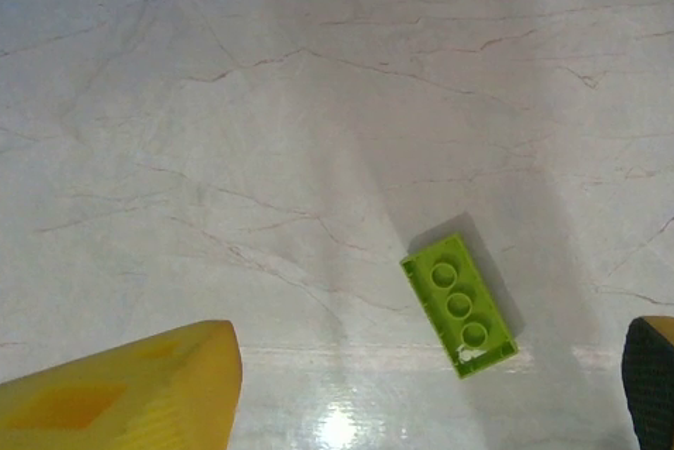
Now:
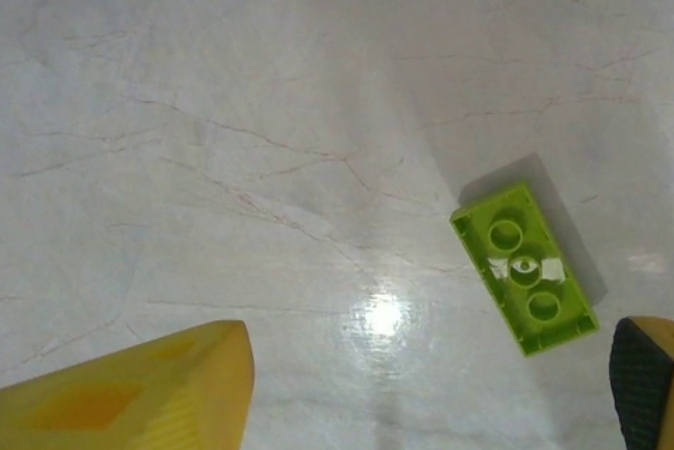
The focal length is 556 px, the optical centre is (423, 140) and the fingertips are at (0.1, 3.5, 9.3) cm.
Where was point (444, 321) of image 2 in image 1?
[394, 353]
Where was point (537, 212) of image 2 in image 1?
[468, 257]
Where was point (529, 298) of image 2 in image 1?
[463, 328]
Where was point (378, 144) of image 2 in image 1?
[345, 205]
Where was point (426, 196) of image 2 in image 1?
[382, 247]
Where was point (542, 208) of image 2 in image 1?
[472, 255]
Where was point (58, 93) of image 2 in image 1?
[85, 162]
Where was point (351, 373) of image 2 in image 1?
[315, 404]
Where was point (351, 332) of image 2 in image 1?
[317, 366]
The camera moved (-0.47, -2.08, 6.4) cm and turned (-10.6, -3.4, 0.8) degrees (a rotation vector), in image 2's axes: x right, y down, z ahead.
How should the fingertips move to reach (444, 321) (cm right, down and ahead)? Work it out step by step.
In image 1: (394, 353)
Lens distortion: small
With the camera's turn undone = (394, 353) rotated by (10.6, 3.4, -0.8) degrees = (430, 242)
Disparity in y = 242 − 321 = -79 px
Pixels from centre = 242 − 140 = 102 px
Depth = (focal length × move down − pixels from centre × move ahead) / disparity = (556 × (-2.08) − 102 × 6.4) / (-79) = (-1156.48 − 652.8) / (-79) = -1809.28 / (-79) = 22.9 cm
Right of the camera = (x − centre x) × depth / focal length = (444 − 423) × 22.9 / 556 = 0.9 cm
Down from the camera = (y − centre y) × depth / focal length = (321 − 140) × 22.9 / 556 = 7.5 cm
Offset = (right, down, depth) − fingertips = (0.9, 7.5, 22.9) − (0.1, 3.5, 9.3) = (0.8, 4.0, 13.6) cm
Between the fingers? no
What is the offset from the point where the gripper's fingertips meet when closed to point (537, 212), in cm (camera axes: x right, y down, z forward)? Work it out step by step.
In image 1: (468, 257)
Lens distortion: small
With the camera's turn undone = (468, 257) rotated by (10.6, 3.4, -0.8) degrees = (501, 152)
Disparity in y = 152 − 212 = -60 px
Pixels from centre = 152 − 140 = 12 px
Depth = (focal length × move down − pixels from centre × move ahead) / disparity = (556 × (-2.08) − 12 × 6.4) / (-60) = (-1156.48 − 76.8) / (-60) = -1233.28 / (-60) = 20.6 cm
Right of the camera = (x − centre x) × depth / focal length = (537 − 423) × 20.6 / 556 = 4.2 cm
Down from the camera = (y − centre y) × depth / focal length = (212 − 140) × 20.6 / 556 = 2.7 cm
Offset = (right, down, depth) − fingertips = (4.2, 2.7, 20.6) − (0.1, 3.5, 9.3) = (4.1, -0.8, 11.3) cm
Between the fingers? no
